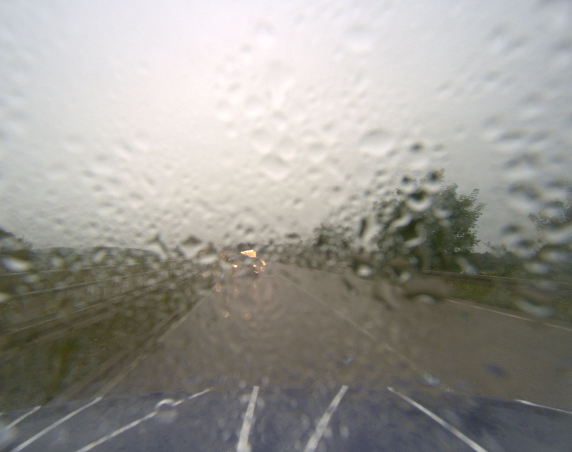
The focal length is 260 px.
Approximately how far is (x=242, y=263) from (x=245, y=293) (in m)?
7.35

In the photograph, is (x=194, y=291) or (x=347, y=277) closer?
(x=194, y=291)

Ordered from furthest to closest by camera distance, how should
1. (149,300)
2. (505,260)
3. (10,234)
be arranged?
(10,234) → (505,260) → (149,300)

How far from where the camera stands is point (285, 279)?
15.6 metres

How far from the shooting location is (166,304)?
728 centimetres

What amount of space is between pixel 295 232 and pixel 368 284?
3400cm

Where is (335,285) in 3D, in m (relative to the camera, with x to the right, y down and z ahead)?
(2.26, 2.85, 12.51)

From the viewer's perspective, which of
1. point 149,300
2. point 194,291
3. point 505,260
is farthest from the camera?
point 505,260

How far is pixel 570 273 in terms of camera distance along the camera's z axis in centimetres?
935

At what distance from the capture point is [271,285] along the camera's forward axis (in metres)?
12.8

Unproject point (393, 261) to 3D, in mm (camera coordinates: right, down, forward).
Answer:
(6770, 2343, 17581)

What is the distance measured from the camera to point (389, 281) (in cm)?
1214

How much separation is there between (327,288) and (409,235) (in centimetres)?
731

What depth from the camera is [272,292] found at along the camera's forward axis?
34.2ft

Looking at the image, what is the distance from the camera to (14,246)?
25077 millimetres

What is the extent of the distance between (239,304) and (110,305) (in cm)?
414

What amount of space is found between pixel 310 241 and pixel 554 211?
2231cm

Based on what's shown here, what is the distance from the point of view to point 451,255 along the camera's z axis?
16.3 m

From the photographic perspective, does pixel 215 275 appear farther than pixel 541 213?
Yes

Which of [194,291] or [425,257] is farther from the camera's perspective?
[425,257]

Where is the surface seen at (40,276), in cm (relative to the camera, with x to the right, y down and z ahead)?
(-745, 149, 703)

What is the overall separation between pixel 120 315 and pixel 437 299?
30.1 ft

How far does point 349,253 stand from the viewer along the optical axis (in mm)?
30665
